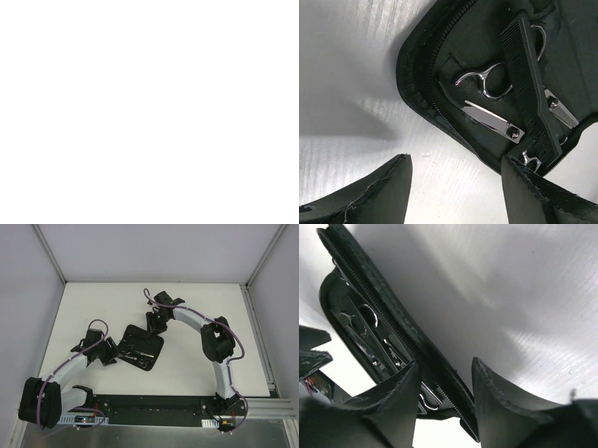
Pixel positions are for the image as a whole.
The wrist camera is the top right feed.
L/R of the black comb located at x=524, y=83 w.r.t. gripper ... Right
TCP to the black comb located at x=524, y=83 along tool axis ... 5.5 cm
